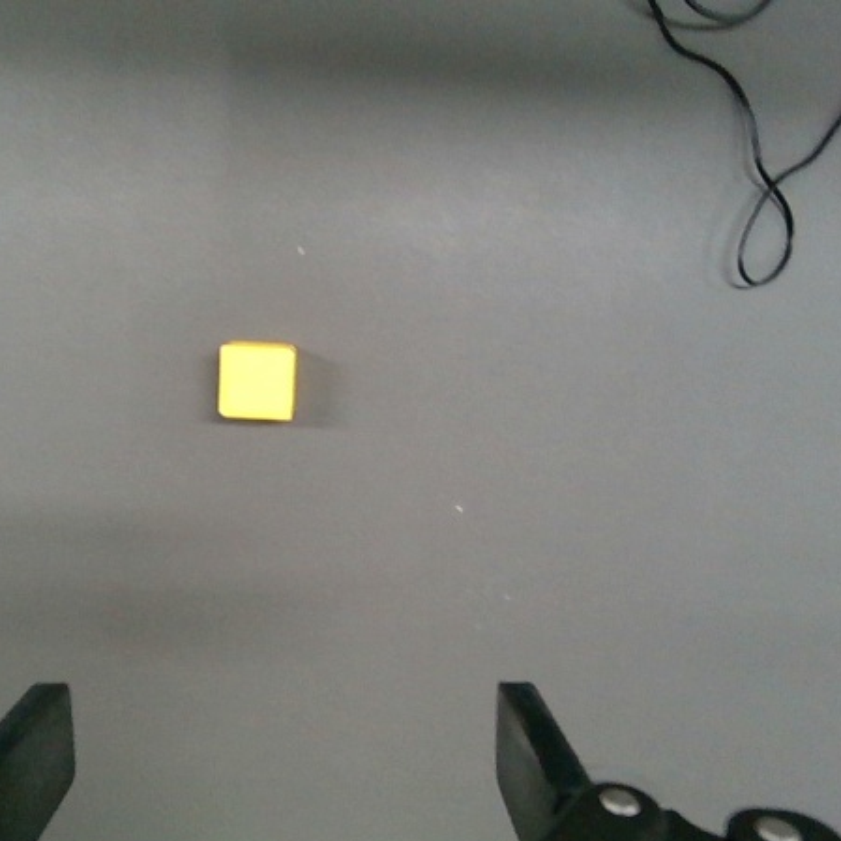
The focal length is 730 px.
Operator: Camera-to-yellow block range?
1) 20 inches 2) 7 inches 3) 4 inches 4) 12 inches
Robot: 1
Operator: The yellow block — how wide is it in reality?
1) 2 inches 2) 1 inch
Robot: 1
